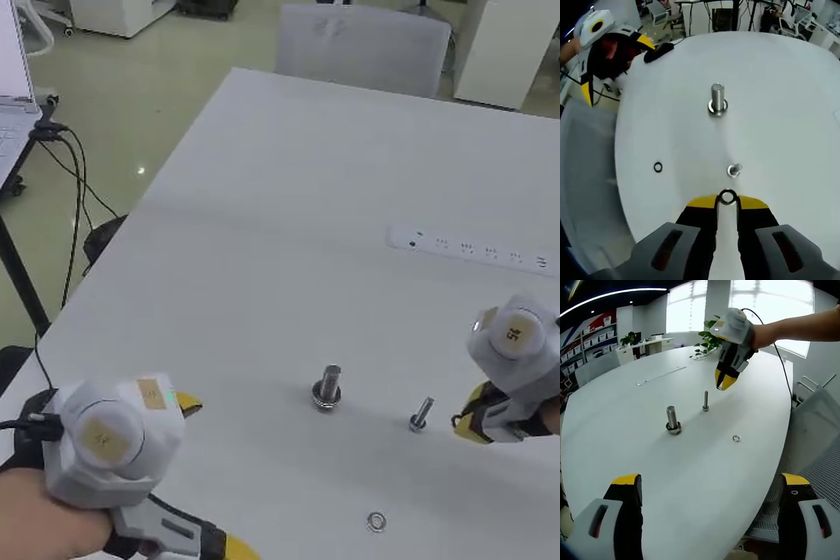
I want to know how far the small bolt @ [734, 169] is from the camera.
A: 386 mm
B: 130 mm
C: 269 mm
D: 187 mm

D

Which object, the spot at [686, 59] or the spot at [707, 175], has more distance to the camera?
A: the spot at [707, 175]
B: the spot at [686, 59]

B

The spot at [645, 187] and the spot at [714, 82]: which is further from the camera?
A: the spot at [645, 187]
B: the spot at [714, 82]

B

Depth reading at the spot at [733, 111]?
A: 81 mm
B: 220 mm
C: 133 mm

B

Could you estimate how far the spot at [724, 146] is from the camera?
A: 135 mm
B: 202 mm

B

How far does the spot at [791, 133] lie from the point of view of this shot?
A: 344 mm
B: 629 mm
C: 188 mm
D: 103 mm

C

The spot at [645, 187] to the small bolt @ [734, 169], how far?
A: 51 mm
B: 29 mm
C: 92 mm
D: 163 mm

D

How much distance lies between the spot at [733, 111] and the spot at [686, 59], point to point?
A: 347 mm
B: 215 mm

B

